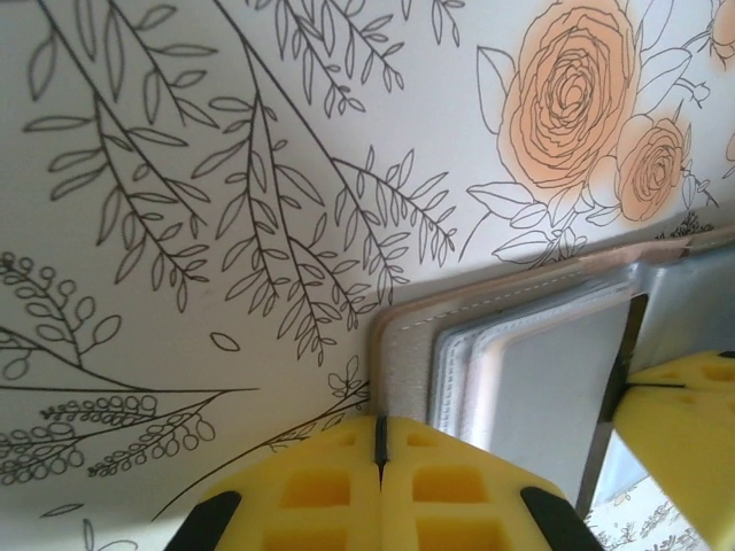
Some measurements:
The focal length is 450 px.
camera to the point at (349, 36) distance pls
Answer in centimetres. Digits only. Answer: 6.5
Depth reading at the point at (534, 250)? Answer in centimetres. Digits only. Answer: 10.4
How far off is the point at (577, 392) from whoever took this picture? Answer in centimetres. Digits only. Answer: 12.1
Please tell me whether the point at (405, 82) or the point at (681, 251) is farther from the camera. Answer: point at (681, 251)
What's the depth of the point at (224, 207) in this frame? Answer in centimetres. Digits only. Answer: 6.6
From the camera, how far is the point at (508, 481)? Answer in centimetres. Digits only. Answer: 6.4
